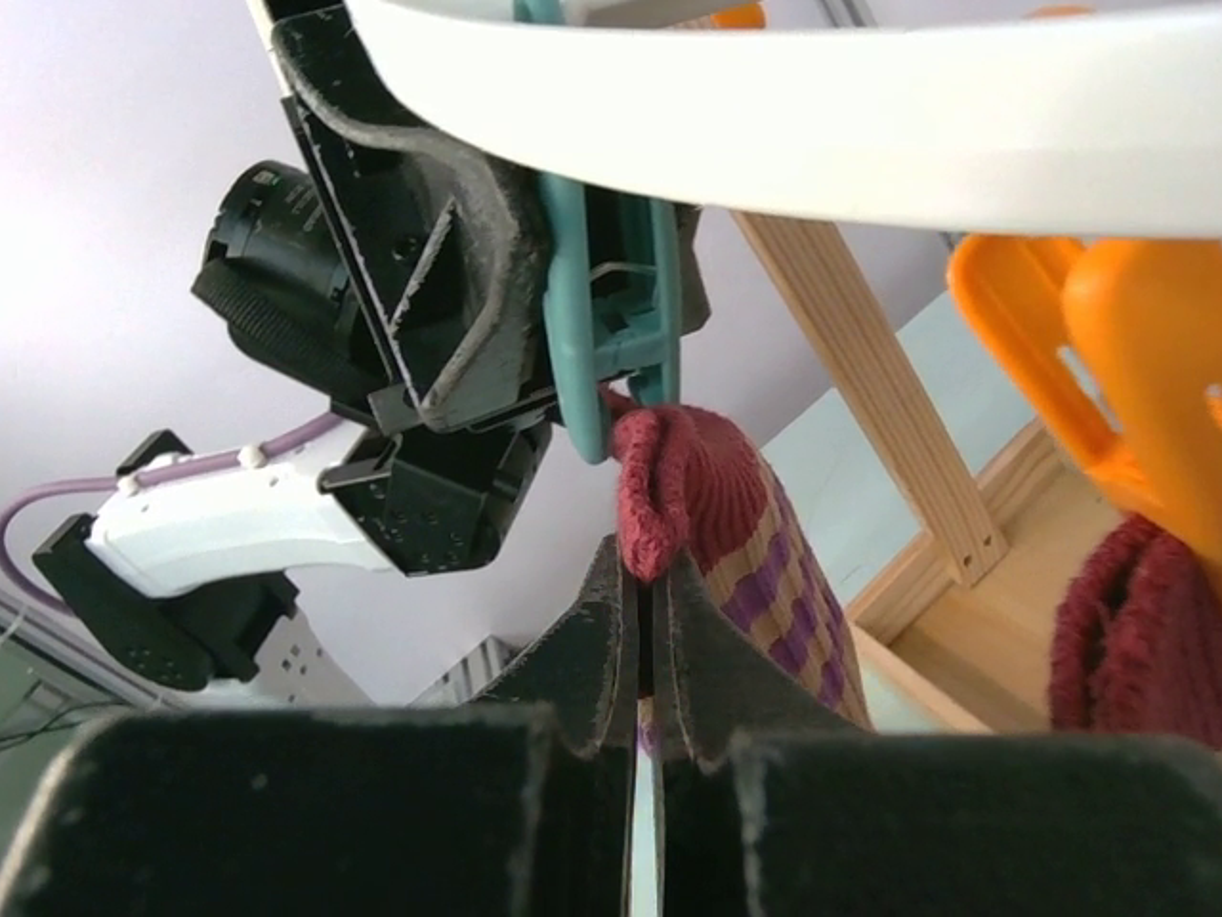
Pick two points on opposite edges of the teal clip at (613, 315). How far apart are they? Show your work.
True span ≈ 2.1 cm
Opposite edges: (544, 319), (680, 313)
Span in pixels = √((680 − 544)² + (319 − 313)²) = 136 px
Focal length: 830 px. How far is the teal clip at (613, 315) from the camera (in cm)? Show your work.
Depth = focal length × true span ÷ span in pixels = 830 × 2.1 ÷ 136 = 12.8 cm
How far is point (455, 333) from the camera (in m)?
0.18
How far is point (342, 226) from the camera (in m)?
0.19
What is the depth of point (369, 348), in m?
0.28
